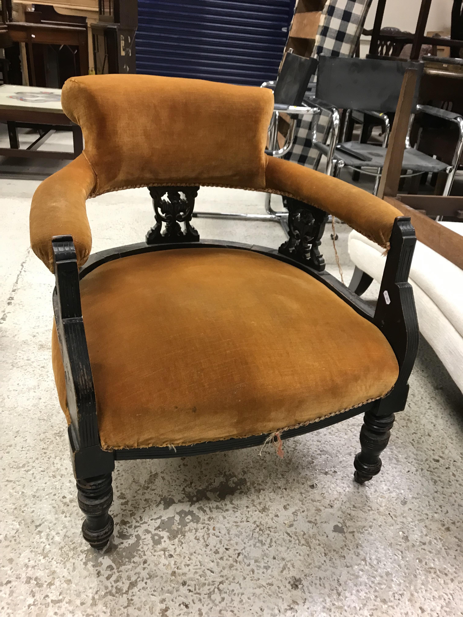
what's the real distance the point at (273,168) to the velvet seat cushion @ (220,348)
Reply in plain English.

roughly 47.2 cm

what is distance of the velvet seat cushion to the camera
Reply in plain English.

That's 92.7 cm.

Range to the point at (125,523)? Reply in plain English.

The camera is 110.7 cm from the point at (125,523).

